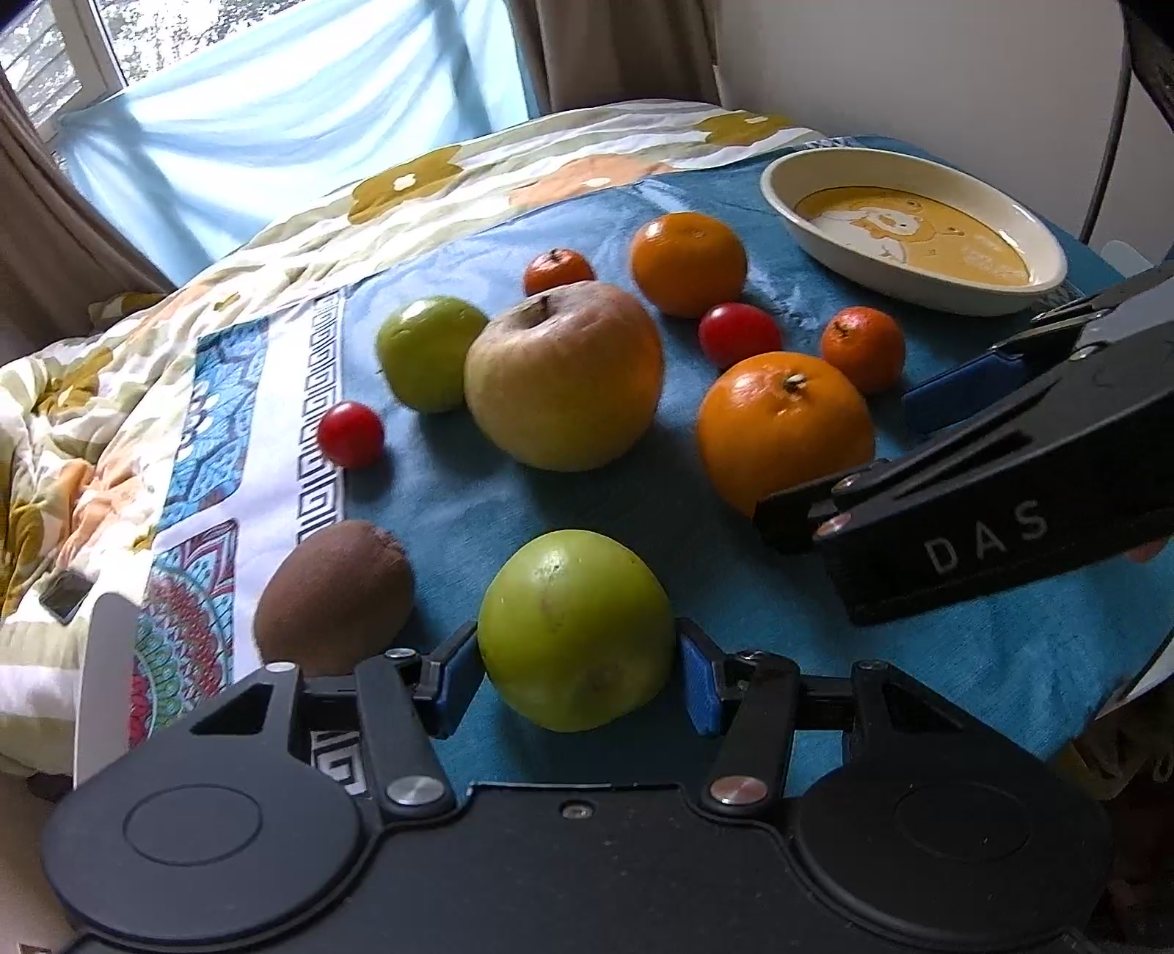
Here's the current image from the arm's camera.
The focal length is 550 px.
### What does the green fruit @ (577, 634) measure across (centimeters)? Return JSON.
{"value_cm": 5}

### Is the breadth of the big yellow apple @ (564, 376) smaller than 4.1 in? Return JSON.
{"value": true}

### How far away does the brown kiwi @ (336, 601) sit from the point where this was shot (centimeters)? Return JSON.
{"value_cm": 16}

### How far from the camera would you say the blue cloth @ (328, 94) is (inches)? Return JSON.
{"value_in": 41}

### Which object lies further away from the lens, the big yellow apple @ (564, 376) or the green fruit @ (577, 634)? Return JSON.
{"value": "big yellow apple"}

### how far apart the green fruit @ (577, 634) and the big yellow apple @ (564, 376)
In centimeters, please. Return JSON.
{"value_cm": 9}

